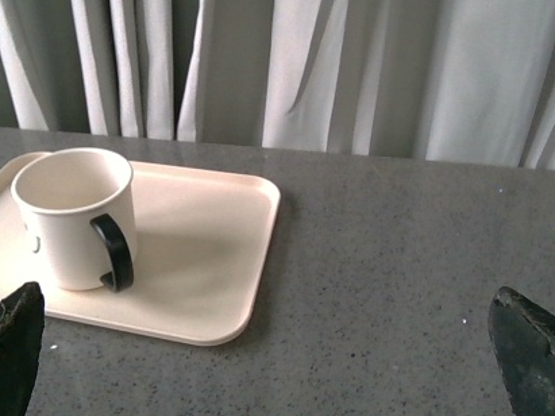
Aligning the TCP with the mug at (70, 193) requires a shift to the left.
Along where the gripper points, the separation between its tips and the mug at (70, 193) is thirty-two centimetres.
